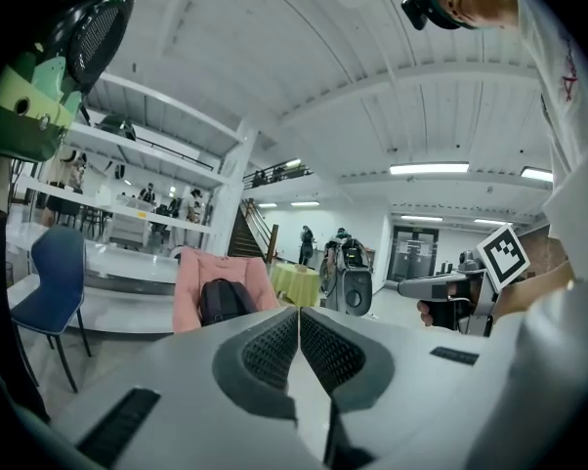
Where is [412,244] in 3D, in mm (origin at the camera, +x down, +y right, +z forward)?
(396, 4723, 4925)

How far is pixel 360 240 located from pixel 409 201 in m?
1.869

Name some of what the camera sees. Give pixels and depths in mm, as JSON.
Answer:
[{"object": "backpack", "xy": [222, 301], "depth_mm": 722}]

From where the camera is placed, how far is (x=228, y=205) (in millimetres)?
1156

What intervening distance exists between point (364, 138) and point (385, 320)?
3161 mm

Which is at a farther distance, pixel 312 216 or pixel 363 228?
pixel 312 216

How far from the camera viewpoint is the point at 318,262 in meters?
4.475

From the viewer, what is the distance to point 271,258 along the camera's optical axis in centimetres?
453.0

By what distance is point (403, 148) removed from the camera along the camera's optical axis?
5.999 feet

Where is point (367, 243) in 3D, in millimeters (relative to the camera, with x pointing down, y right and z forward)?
(246, 2043, 3826)

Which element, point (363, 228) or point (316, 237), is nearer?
point (363, 228)

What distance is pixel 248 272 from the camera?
44.19 inches

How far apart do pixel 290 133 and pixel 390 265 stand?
19.345 feet

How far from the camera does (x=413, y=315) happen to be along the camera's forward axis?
8.062 feet

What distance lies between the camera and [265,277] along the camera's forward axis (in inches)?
43.52

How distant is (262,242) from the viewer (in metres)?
5.158

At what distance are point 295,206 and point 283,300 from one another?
4.115m

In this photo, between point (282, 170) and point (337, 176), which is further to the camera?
point (282, 170)
